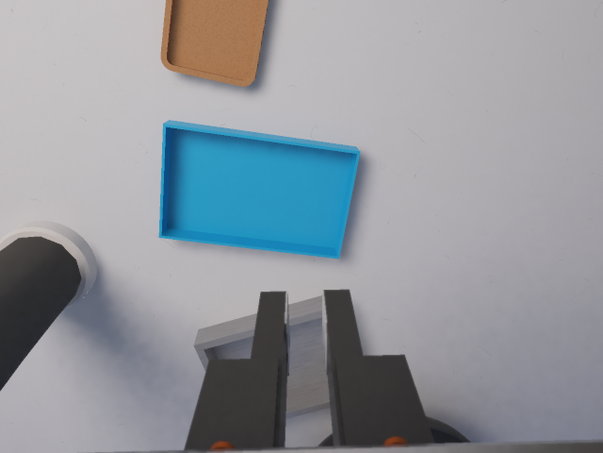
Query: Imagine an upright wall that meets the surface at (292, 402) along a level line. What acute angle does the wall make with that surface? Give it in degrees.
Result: 0 degrees
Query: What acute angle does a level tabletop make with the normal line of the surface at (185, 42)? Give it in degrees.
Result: 90 degrees
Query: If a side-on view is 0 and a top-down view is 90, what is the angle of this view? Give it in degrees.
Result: 69 degrees
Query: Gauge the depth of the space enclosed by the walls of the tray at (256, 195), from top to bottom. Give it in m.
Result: 0.02 m
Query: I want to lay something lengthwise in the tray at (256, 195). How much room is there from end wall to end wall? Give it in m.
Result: 0.16 m
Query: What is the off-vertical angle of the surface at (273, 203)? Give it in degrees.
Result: 90 degrees
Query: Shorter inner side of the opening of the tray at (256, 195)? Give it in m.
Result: 0.10 m
